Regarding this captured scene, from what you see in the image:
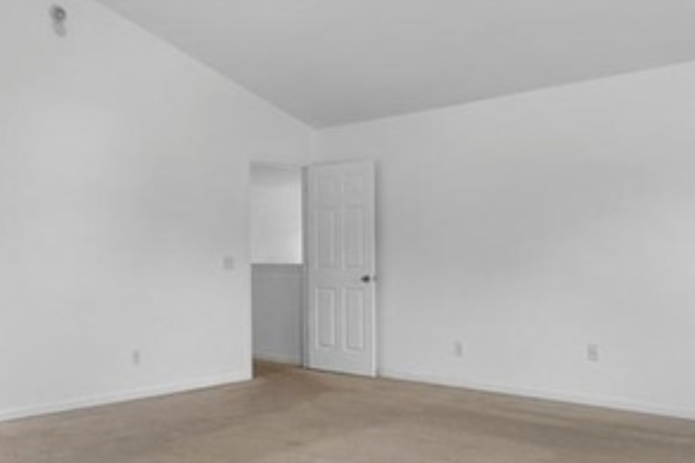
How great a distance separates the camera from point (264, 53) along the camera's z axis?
6.08 meters

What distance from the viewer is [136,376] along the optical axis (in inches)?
226

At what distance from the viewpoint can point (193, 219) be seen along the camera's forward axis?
6271 mm

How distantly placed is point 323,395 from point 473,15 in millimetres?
3115

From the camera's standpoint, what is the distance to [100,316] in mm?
5514

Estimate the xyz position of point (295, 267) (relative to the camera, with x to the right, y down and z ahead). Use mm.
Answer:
(-604, 401, 8145)

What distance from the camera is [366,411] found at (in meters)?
5.43

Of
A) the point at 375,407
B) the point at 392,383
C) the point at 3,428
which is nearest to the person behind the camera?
the point at 3,428

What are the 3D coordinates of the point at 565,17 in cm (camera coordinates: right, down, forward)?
(139, -138, 507)

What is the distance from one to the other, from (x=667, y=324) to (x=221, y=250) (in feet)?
11.7

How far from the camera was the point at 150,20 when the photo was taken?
5762mm

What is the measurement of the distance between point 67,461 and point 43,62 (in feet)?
9.55

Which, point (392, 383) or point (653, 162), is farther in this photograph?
point (392, 383)

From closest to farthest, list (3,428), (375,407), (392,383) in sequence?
(3,428) < (375,407) < (392,383)

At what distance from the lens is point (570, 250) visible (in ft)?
19.6

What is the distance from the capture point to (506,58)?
18.7 feet

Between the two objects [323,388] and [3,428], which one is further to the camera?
[323,388]

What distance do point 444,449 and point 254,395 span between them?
209 centimetres

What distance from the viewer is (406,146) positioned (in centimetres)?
697

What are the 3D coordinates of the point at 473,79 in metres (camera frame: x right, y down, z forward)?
(0.97, -1.20, 6.12)

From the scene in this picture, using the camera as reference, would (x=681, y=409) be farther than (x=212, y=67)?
No

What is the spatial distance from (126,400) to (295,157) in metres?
2.97

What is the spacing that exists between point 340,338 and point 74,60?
3.60m
